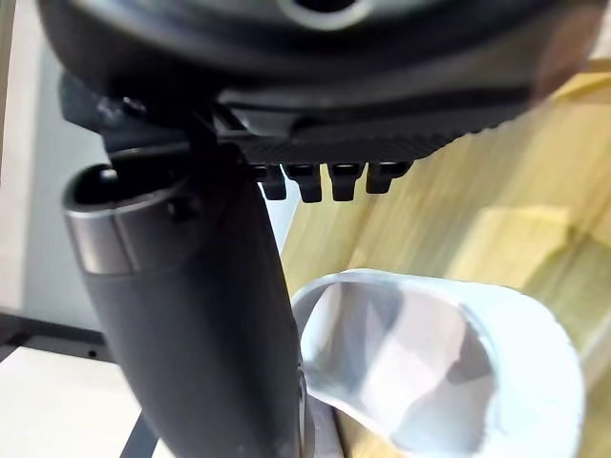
I'd like the distance from the camera to the spot at column 123, row 346.
a. 154 mm b. 61 mm c. 96 mm
-> b. 61 mm
Is the spot at column 377, row 209 less than 100 mm out from the lens?
a. Yes b. No
-> b. No
Which object has the greater depth, the spot at column 483, row 340 or the spot at column 455, row 346?
a. the spot at column 455, row 346 b. the spot at column 483, row 340
-> a. the spot at column 455, row 346
depth from camera for the spot at column 285, row 296
a. 399 mm b. 83 mm c. 182 mm d. 38 mm
-> b. 83 mm
Looking at this photo, what's the depth of the spot at column 583, row 350?
a. 88 mm b. 53 mm
-> a. 88 mm
What distance is the spot at column 591, row 272 from the camera at?
a. 168 mm b. 309 mm c. 91 mm d. 569 mm
-> c. 91 mm
Q: distance between the spot at column 377, row 209 and the spot at column 455, row 346?
a. 125 mm b. 63 mm
-> a. 125 mm
